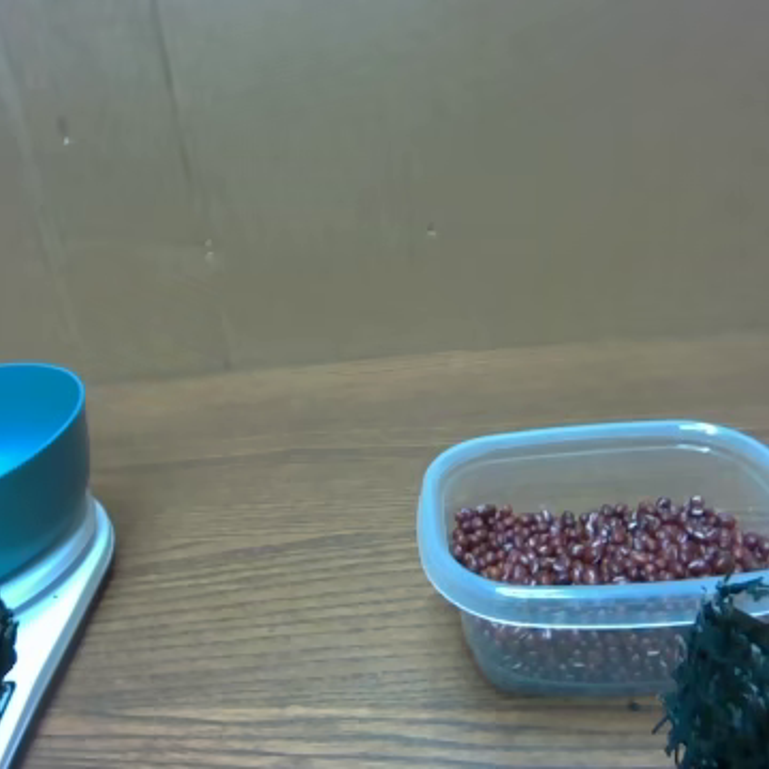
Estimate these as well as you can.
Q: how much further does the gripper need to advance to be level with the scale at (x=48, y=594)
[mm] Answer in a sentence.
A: Along the gripper's pointing direction, the scale at (x=48, y=594) lies ahead of the fingertips by 203 millimetres.
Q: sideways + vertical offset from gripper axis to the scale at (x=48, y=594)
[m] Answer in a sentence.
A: The sideways and vertical offset from the gripper's axis to the scale at (x=48, y=594) is 0.157 metres to the left and 0.175 metres down.
